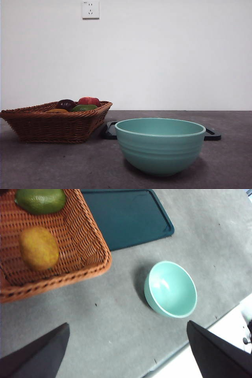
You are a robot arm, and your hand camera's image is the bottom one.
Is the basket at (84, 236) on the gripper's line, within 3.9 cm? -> No
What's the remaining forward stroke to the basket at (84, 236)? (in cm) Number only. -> 23.9
